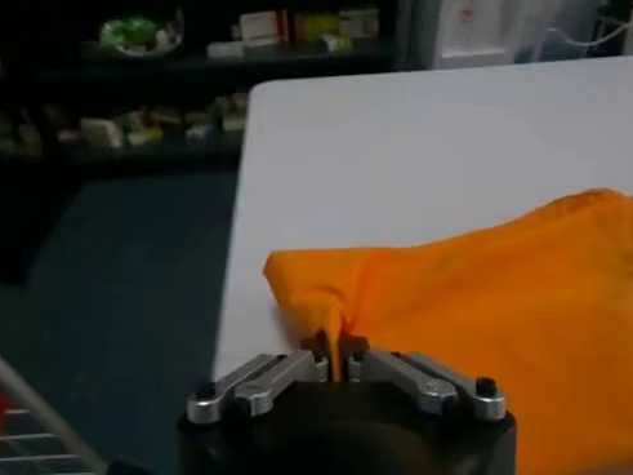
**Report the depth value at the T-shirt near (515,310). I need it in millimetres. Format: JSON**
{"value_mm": 267}

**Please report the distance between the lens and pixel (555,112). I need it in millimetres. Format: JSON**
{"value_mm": 464}

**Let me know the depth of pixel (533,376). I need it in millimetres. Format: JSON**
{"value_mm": 250}

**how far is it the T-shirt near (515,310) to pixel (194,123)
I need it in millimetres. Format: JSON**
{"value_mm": 1810}

